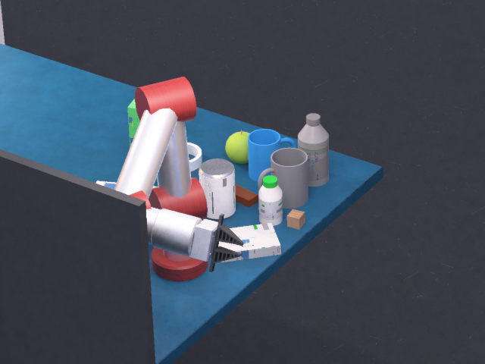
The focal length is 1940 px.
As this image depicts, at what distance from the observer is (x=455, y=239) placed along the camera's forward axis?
5.576m

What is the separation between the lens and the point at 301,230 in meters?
4.013

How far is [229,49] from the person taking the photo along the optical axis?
6.583 meters

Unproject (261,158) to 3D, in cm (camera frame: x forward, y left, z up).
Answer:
(414.3, -4.1, 5.1)

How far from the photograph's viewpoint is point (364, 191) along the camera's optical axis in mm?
4174

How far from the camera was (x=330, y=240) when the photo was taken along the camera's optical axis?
558.5 cm

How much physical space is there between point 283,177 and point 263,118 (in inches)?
84.50

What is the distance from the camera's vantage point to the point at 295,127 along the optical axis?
6.131 m

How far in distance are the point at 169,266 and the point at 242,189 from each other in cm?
33.9

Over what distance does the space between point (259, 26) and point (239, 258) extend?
288.5 centimetres

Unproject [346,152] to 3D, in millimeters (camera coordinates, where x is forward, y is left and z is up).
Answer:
(5995, -322, 90)

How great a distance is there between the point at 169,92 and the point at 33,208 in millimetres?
357

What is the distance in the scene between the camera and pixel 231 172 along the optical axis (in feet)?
13.158

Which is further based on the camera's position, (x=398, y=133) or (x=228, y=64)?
(x=228, y=64)

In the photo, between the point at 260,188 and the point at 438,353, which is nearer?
the point at 260,188

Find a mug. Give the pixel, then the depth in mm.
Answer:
(263,150), 4132 mm

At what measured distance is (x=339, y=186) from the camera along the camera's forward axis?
4.153 meters

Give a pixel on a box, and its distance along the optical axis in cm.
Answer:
(255, 242), 394.1 cm

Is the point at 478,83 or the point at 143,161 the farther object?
the point at 478,83
